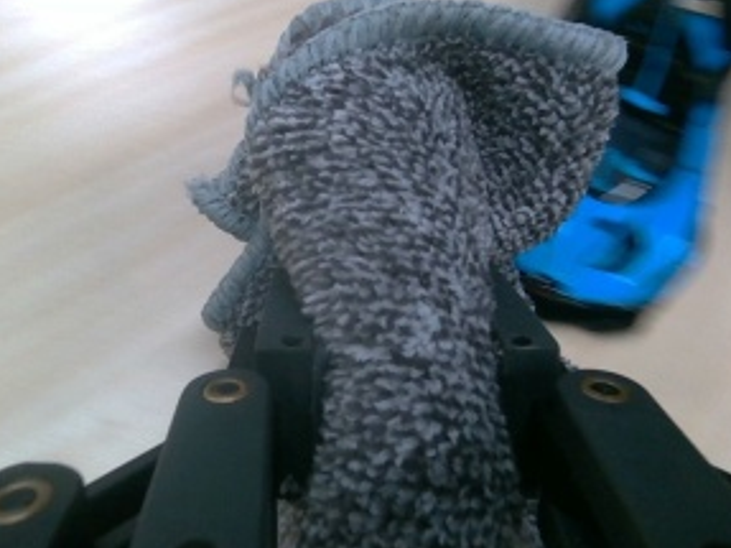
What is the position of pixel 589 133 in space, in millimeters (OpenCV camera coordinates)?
(39, -25, 99)

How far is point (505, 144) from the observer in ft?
0.302

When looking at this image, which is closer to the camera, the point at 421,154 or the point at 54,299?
the point at 421,154

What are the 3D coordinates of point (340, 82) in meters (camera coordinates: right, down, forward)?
(-0.004, -0.026, 0.075)

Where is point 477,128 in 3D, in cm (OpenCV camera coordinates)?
(1.8, -2.4, 9.1)

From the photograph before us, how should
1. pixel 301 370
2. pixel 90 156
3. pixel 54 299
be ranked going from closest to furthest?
pixel 301 370
pixel 54 299
pixel 90 156

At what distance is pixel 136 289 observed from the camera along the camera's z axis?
14.1cm

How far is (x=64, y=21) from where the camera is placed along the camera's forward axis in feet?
0.574

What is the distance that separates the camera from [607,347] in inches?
6.55

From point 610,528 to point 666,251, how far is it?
12.9 cm

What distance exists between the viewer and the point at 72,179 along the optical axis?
5.93 inches

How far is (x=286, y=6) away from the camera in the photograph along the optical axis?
0.201 meters

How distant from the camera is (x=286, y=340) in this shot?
7.2 cm

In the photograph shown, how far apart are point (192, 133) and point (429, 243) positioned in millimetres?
119

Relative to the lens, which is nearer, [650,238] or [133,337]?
[133,337]

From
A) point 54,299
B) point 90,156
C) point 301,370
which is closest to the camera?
point 301,370

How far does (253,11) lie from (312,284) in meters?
0.159

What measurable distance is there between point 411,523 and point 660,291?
5.19 inches

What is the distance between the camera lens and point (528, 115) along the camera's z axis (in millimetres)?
91

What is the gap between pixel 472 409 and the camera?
0.065m

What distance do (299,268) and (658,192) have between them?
138 millimetres

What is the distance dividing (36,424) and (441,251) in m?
0.105
